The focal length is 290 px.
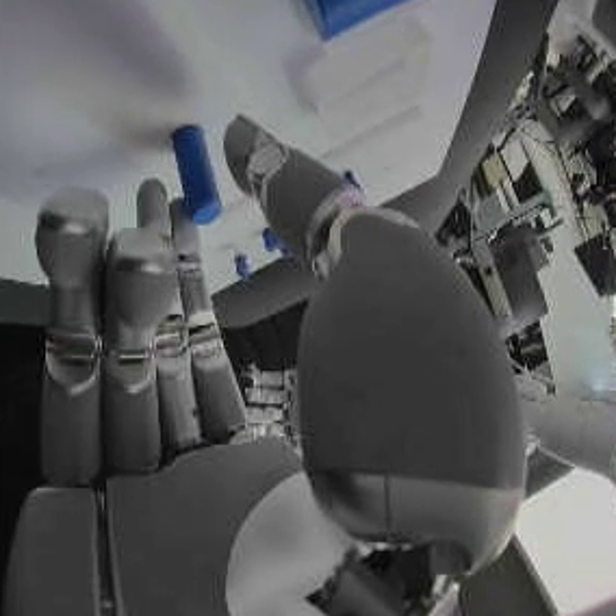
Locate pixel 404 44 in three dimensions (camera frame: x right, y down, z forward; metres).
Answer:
(0.061, -0.118, 0.138)

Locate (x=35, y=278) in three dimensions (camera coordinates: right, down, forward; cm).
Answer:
(-23.3, -1.4, 18.0)

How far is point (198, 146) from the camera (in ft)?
0.416

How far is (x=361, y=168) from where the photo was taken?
0.799 ft

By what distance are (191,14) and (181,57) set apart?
0.056 ft

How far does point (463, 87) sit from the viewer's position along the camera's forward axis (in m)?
0.197

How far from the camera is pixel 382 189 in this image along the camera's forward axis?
0.320 m

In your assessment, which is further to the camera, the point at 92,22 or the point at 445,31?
the point at 445,31

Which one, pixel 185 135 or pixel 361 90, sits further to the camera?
pixel 361 90

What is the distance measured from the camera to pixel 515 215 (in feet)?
3.851

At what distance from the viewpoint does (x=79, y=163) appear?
10.7cm

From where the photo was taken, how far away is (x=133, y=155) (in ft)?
0.409

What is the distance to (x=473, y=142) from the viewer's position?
1.009ft

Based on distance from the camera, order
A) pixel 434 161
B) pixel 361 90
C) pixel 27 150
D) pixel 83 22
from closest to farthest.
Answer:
1. pixel 83 22
2. pixel 27 150
3. pixel 361 90
4. pixel 434 161

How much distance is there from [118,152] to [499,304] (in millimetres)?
1466

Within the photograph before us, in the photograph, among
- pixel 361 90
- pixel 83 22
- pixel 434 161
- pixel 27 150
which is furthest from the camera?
pixel 434 161

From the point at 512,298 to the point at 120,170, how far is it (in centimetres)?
152.6

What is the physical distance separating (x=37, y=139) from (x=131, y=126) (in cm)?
4.5

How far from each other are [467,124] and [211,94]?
269 millimetres

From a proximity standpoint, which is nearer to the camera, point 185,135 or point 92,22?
point 92,22

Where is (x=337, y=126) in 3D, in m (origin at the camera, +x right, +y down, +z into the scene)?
(0.023, -0.099, 0.187)

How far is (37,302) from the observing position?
0.706 ft

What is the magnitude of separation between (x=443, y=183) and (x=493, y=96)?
0.550ft
